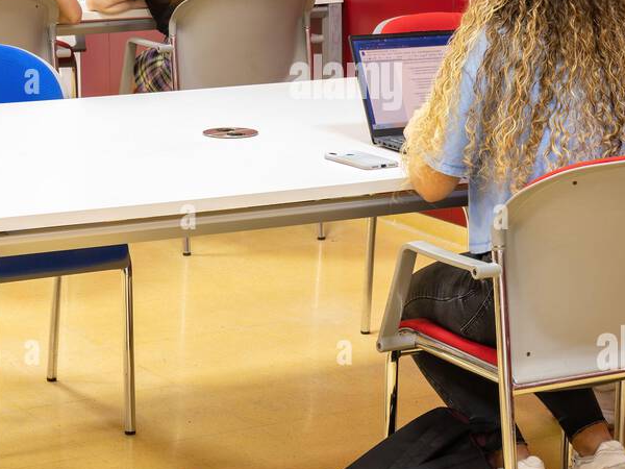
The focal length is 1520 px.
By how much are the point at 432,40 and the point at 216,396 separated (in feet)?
3.54

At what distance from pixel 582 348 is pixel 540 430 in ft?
3.26

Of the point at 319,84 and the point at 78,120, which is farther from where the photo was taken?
the point at 319,84

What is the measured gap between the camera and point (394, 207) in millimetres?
2879

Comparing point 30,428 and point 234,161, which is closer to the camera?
point 234,161

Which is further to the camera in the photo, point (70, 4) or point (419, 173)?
point (70, 4)

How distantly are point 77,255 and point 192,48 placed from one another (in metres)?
1.65

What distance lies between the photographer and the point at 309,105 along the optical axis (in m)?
3.65

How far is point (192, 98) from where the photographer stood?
369cm

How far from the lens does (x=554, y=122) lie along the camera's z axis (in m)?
2.64

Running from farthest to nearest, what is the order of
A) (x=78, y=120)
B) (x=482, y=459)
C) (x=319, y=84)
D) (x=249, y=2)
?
(x=249, y=2) > (x=319, y=84) > (x=78, y=120) > (x=482, y=459)

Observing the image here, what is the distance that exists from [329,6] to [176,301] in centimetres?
158

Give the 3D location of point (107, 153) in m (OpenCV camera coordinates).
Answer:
(-0.40, -0.16, 2.99)

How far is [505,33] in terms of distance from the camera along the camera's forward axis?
2.63 metres

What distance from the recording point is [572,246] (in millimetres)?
2547

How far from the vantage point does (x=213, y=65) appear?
4.87m

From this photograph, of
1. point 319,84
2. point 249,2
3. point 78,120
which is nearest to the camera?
point 78,120

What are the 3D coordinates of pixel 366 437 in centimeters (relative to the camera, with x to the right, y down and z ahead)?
(12, 46, 353)

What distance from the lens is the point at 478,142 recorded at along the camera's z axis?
2.67 m

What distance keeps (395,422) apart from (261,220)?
54 centimetres

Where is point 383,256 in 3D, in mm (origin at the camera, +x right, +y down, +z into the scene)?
(243, 76, 5192)

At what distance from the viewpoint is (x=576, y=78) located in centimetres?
262

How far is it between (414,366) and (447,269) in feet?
4.22
